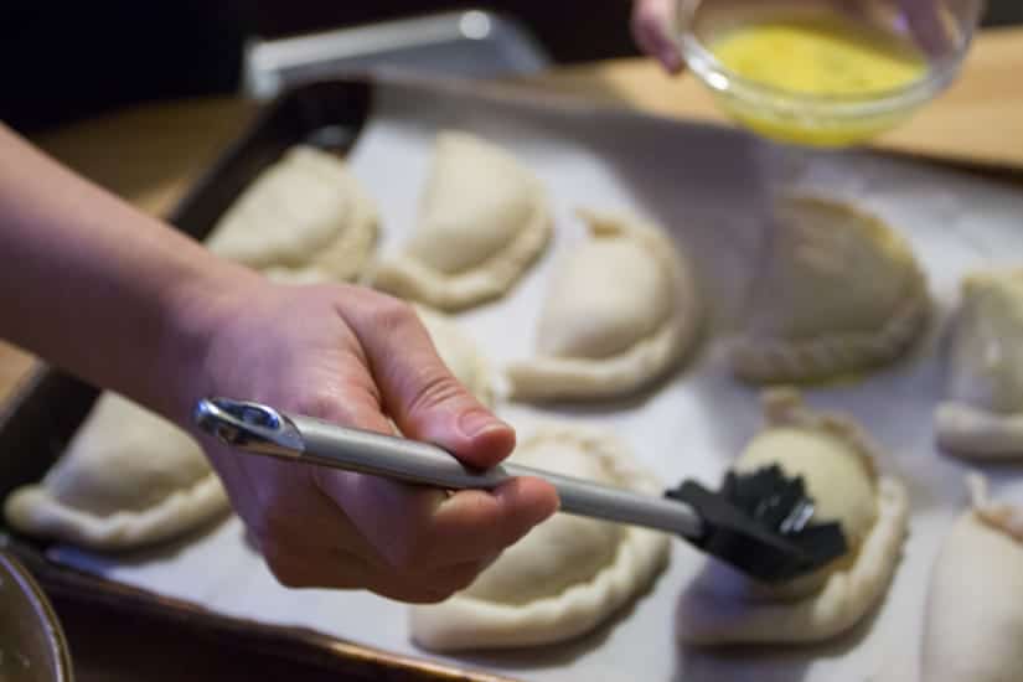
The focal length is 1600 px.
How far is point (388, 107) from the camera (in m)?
0.73
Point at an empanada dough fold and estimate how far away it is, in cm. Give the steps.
Pixel: (573, 599)
Edges: (429, 649), (660, 490)
Span in pixels = sqrt((660 - 429)^2 + (649 - 490)^2) = 280 px
True span: about 9.2 cm
Distance = focal length * true span / span in pixels = 1600 * 9.2 / 280 = 52.6 cm
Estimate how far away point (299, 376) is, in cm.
42.4
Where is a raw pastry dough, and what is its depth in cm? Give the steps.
Pixel: (554, 561)
Edges: (453, 650), (641, 469)
Span in pixels = sqrt((641 - 453)^2 + (650 - 469)^2) = 261 px
True span: about 8.7 cm
Distance = focal length * true span / span in pixels = 1600 * 8.7 / 261 = 53.3 cm
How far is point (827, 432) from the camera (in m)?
0.57
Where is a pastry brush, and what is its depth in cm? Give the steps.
Pixel: (691, 507)
Edges: (195, 418), (845, 542)
Span in pixels = sqrt((845 - 195)^2 + (542 - 418)^2) = 662 px
True span: about 19.9 cm
Distance = focal length * true span / span in pixels = 1600 * 19.9 / 662 = 48.1 cm
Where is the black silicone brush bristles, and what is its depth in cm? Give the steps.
Pixel: (763, 525)
Edges: (668, 490), (842, 554)
Span in pixels = sqrt((842 - 668)^2 + (554 - 490)^2) = 185 px
True span: about 5.9 cm
Distance = focal length * true span / span in pixels = 1600 * 5.9 / 185 = 51.0 cm
